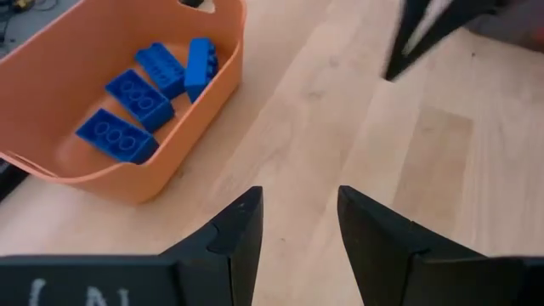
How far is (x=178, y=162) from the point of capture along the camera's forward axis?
23.4cm

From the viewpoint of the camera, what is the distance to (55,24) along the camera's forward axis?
22.6cm

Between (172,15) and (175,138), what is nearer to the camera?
(175,138)

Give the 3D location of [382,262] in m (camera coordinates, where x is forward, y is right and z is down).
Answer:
(0.071, 0.028, 0.027)

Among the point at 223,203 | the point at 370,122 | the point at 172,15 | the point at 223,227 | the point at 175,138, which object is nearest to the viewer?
the point at 223,227

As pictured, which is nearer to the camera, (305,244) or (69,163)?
(305,244)

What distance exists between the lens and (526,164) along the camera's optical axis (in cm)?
23.3

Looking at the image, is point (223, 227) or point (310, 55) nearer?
point (223, 227)

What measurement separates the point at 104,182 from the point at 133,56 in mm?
184

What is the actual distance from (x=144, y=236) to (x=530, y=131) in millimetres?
350

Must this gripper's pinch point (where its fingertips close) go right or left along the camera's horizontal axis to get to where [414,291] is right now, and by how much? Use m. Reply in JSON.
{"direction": "right", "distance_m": 0.019}

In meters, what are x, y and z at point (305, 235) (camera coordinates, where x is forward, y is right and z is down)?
(0.212, 0.024, 0.062)

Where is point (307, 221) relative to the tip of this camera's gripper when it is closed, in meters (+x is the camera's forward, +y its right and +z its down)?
(0.108, 0.016, 0.033)

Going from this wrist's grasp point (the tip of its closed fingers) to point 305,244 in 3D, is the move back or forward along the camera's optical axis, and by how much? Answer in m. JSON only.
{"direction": "forward", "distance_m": 0.100}

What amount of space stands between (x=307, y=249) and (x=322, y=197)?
0.143ft

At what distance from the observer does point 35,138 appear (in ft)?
0.760

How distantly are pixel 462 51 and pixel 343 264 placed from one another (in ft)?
0.891

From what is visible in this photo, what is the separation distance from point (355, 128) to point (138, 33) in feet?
0.810

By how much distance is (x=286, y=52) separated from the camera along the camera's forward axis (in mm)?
314

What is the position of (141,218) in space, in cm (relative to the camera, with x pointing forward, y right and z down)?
(22.5, -10.9, 5.2)

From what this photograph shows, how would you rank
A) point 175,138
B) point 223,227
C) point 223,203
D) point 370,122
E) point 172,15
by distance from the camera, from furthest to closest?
point 172,15
point 370,122
point 223,203
point 175,138
point 223,227

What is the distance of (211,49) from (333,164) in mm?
164

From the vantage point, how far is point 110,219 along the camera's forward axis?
22.5 centimetres

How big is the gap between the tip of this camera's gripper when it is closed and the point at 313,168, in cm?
13.3

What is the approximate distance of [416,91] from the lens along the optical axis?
27.7 cm

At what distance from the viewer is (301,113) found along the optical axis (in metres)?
0.270

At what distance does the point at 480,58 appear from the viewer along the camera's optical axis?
0.971 feet
